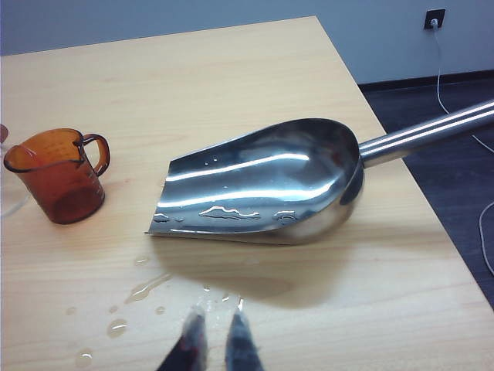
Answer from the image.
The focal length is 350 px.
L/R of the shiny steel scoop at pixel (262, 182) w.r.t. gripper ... right
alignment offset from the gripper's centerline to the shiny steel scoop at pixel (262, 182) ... right: 0.014m / down: 0.067m
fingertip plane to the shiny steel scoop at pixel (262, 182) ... 0.184m
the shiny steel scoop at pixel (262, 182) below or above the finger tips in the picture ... above
